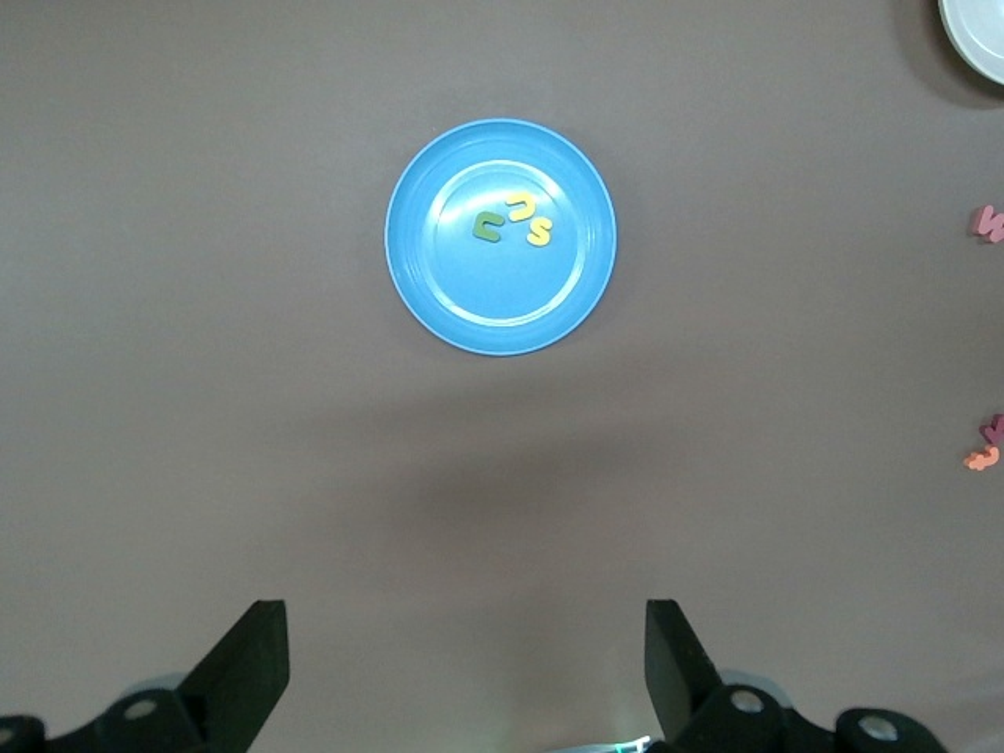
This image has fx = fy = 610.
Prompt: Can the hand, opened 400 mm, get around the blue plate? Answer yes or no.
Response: Yes.

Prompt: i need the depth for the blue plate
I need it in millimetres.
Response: Roughly 532 mm from the viewpoint.

